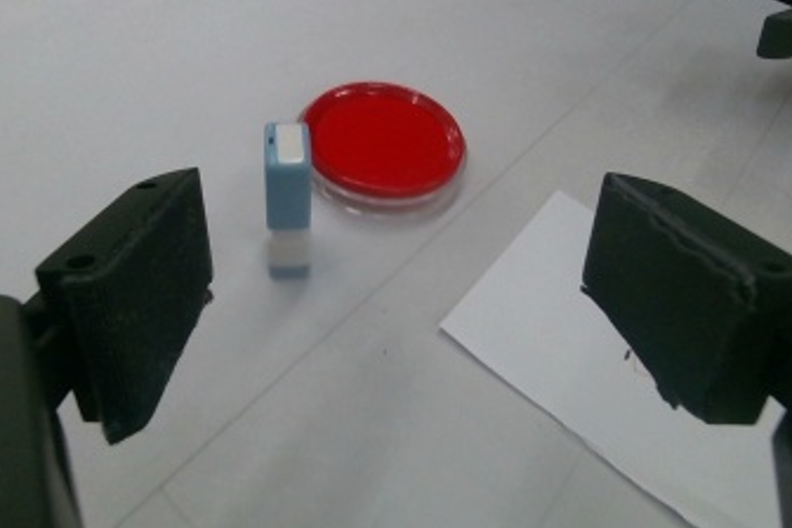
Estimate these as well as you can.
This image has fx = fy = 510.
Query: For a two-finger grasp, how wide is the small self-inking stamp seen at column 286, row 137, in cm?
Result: 1.4 cm
